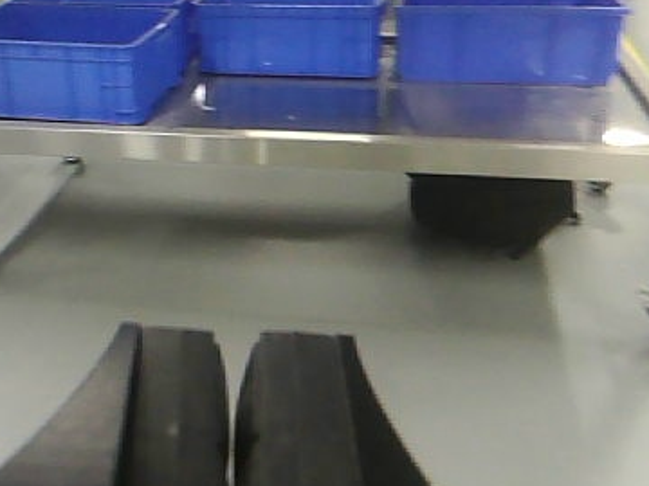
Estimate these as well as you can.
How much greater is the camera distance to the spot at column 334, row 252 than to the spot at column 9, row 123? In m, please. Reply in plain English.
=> Something like 0.31 m.
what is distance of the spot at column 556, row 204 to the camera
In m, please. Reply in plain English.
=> Roughly 2.03 m from the viewpoint.
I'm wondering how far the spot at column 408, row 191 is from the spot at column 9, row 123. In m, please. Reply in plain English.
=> About 1.04 m apart.
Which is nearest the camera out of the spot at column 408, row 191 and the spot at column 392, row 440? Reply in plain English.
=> It looks like the spot at column 392, row 440 is nearer.
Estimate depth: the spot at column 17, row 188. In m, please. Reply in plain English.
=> It's about 2.28 m away.
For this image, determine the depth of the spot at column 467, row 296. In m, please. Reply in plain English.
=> Estimated at 1.89 m.
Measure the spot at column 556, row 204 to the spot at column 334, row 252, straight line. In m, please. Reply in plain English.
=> Somewhere around 0.49 m.
